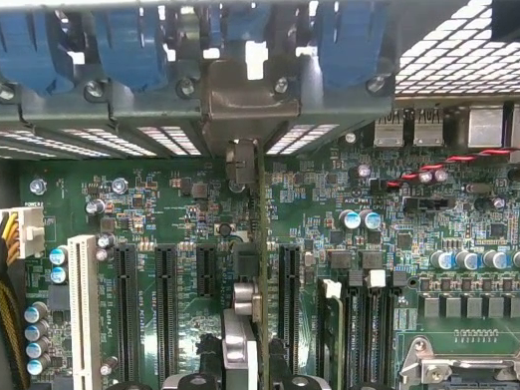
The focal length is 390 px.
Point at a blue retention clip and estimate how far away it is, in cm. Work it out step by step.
Position in the image: (130, 41)
Edges: (100, 54), (161, 43)
Apparent size = √((161 − 100)² + (54 − 43)²) = 62 px
Physical size ≈ 1.2 cm
Depth = focal length × physical size ÷ apparent size = 390 × 1.2 ÷ 62 = 7.5 cm
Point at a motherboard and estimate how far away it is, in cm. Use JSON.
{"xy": [399, 235], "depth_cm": 19.6}
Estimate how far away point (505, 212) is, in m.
0.194
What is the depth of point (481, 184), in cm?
19.2
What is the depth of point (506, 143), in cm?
16.5
